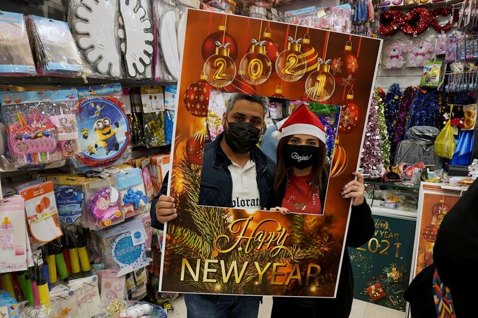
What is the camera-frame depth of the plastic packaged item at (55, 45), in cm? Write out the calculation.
Edge pixels: (28, 15), (80, 74)
Physical span across the view ≈ 34.9 cm
Span in the image = √((80 - 28)² + (74 - 15)²) = 79 px
Focal length ≈ 330 px
Distance from the camera = focal length · physical span / span in the image = 330 · 34.9 / 79 = 145.8 cm
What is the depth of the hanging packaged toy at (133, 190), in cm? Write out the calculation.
Edge pixels: (126, 167), (136, 215)
Physical span across the view ≈ 28.7 cm
Span in the image = √((136 - 126)² + (215 - 167)²) = 49 px
Distance from the camera = focal length · physical span / span in the image = 330 · 28.7 / 49 = 193.3 cm
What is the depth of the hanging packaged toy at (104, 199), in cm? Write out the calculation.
Edge pixels: (102, 178), (102, 228)
Physical span across the view ≈ 27.2 cm
Span in the image = 228 - 178 = 50 px
Distance from the camera = focal length · physical span / span in the image = 330 · 27.2 / 50 = 179.5 cm
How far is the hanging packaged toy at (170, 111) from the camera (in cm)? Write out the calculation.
Edge pixels: (170, 84), (170, 144)
Physical span across the view ≈ 40.1 cm
Span in the image = 144 - 84 = 60 px
Distance from the camera = focal length · physical span / span in the image = 330 · 40.1 / 60 = 220.6 cm
